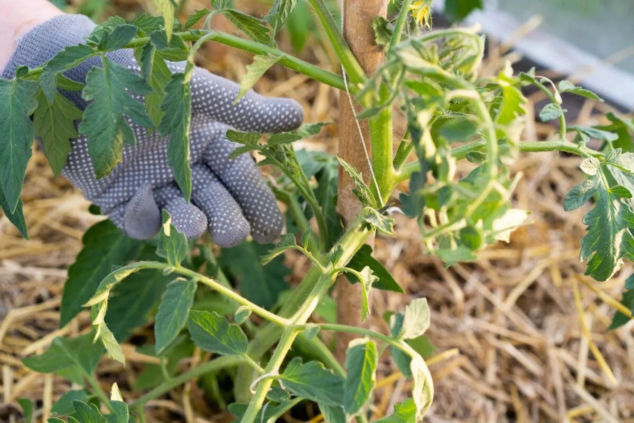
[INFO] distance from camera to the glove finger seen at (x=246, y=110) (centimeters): 64.3
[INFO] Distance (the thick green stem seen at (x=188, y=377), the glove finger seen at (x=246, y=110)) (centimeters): 18.9
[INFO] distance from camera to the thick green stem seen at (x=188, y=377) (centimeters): 65.0
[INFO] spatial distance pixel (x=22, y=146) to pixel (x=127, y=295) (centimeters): 22.4
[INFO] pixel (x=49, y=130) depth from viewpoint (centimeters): 58.0
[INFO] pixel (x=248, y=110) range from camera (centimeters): 64.4
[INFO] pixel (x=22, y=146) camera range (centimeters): 52.3
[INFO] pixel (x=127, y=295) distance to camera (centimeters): 72.3
